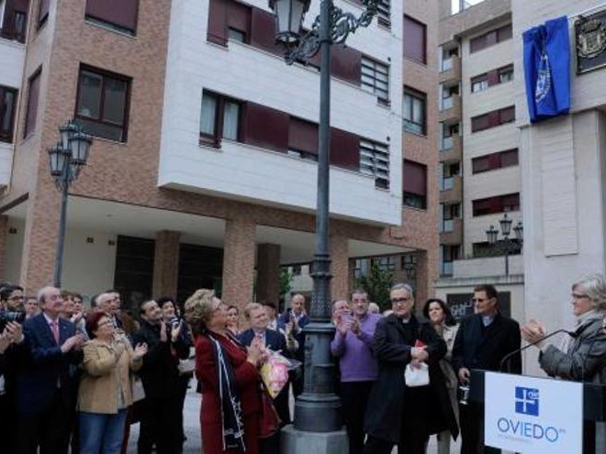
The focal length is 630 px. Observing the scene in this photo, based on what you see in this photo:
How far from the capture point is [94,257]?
71.8 feet

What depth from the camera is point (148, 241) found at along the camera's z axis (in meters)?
23.0

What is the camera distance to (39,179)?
52.0 feet

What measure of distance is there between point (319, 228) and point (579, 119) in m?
3.66

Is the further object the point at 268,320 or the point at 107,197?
the point at 107,197

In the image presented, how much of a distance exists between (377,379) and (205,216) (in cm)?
1304

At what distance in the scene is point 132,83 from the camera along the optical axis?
17.3 meters

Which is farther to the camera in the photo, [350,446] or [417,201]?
[417,201]

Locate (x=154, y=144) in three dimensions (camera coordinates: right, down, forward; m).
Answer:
(-4.05, -2.26, 17.43)

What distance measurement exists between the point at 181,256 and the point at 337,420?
18.6 m

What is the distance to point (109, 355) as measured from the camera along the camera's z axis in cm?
622

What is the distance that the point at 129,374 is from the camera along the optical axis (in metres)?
6.72

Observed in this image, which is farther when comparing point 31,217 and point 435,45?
point 435,45

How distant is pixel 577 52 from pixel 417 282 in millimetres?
16364

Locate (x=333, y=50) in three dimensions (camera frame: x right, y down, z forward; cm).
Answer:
(104, -593, 2126)

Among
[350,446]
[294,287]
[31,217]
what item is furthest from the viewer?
[294,287]

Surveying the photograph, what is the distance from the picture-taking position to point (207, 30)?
18153 mm

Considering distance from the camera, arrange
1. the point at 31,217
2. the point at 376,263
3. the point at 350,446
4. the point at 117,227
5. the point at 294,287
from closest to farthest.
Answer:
the point at 350,446 < the point at 31,217 < the point at 117,227 < the point at 376,263 < the point at 294,287

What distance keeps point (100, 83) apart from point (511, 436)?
50.1ft

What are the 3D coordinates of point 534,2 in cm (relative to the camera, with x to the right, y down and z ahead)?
(310, -300, 834)

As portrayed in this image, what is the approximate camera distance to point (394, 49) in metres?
23.2

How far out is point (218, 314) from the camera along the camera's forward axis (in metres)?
5.24

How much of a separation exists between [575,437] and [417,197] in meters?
20.6
